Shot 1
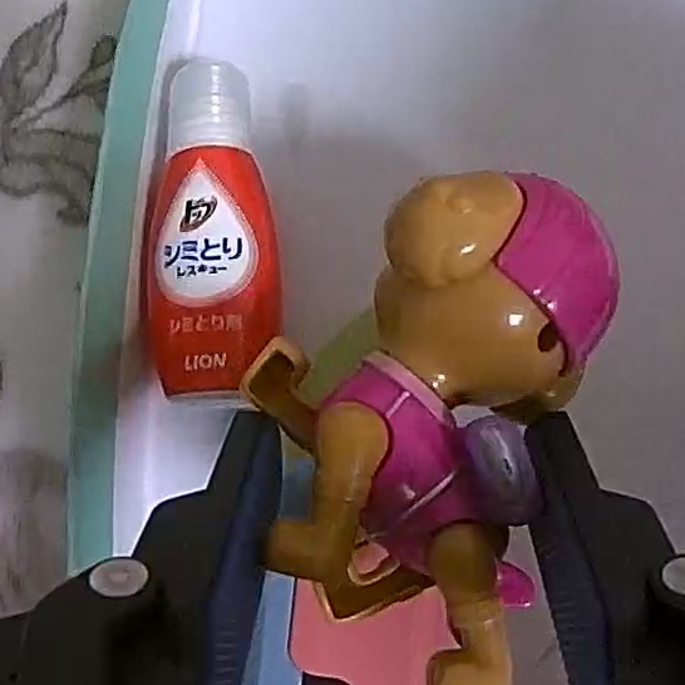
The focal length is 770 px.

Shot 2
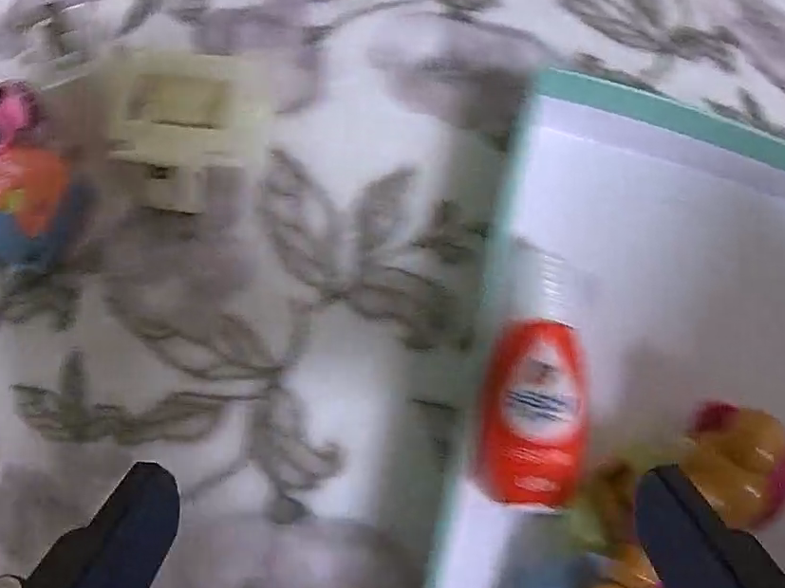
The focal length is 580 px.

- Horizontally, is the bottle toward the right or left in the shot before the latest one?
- Left.
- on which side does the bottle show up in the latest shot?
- Right.
